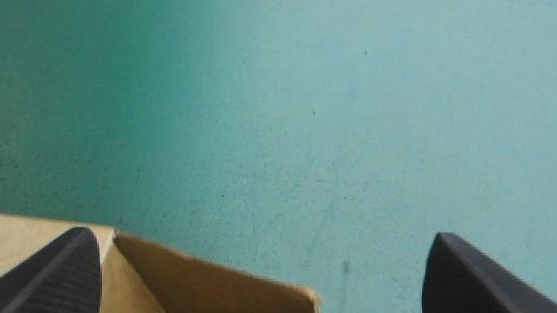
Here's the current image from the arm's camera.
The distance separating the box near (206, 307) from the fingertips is 206 millimetres.
